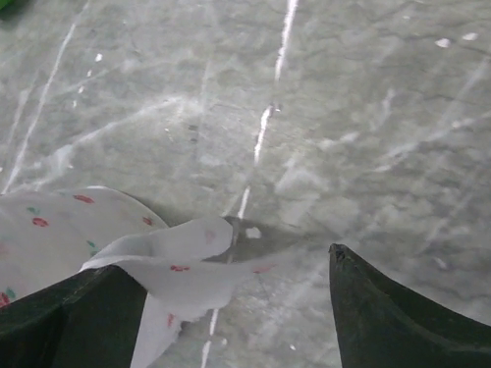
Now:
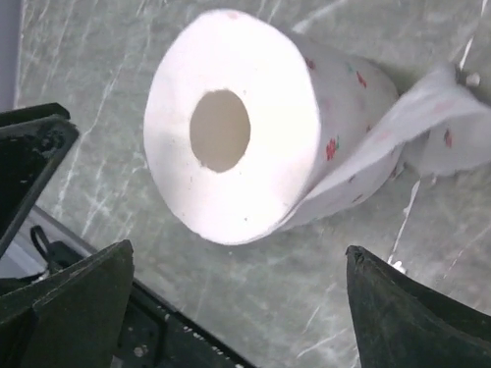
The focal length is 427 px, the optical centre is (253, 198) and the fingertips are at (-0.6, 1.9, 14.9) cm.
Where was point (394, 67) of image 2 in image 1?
[170, 210]
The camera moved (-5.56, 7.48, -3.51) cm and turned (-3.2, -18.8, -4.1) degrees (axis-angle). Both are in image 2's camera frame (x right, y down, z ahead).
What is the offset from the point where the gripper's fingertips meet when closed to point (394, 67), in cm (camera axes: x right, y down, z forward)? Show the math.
In image 1: (170, 210)
Lens distortion: small
Without the rotation = (170, 210) rotated by (3.2, 18.8, 4.1) degrees = (312, 185)
Shift in y = 185 - 67 = 118 px
Pixels from centre = 185 - 198 = -13 px
Depth = (focal length * move down - pixels from centre * move ahead) / shift = (427 * 7.48 - (-13) * (-3.51)) / 118 = (3193.96 - 45.63) / 118 = 3148.33 / 118 = 26.7 cm
Right of the camera = (x - centre x) * depth / focal length = (394 - 253) * 26.7 / 427 = 8.8 cm
Down from the camera = (y - centre y) * depth / focal length = (67 - 198) * 26.7 / 427 = -8.2 cm
From the fingertips = (right, down, depth) - fingertips = (8.8, -8.2, 26.7) - (-0.6, 1.9, 14.9) = (9.4, -10.1, 11.8) cm
Between the fingers? no
